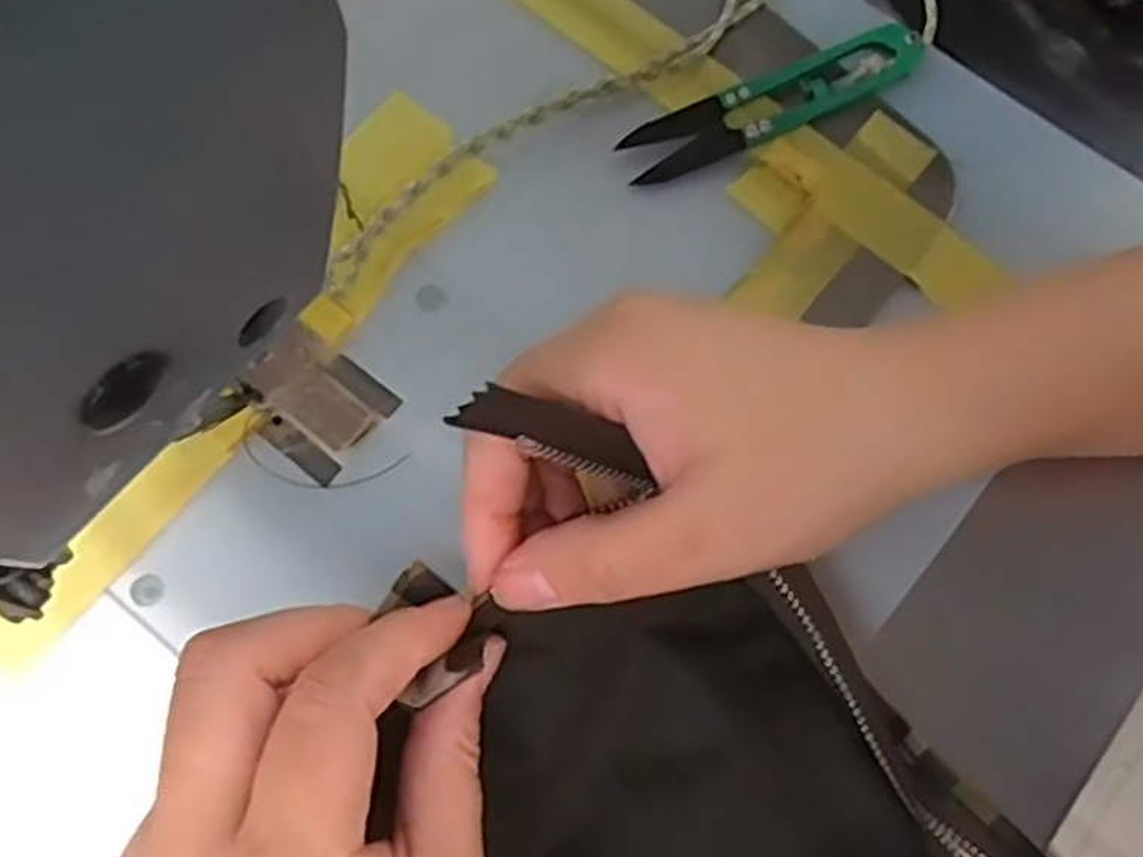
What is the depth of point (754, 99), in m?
0.301
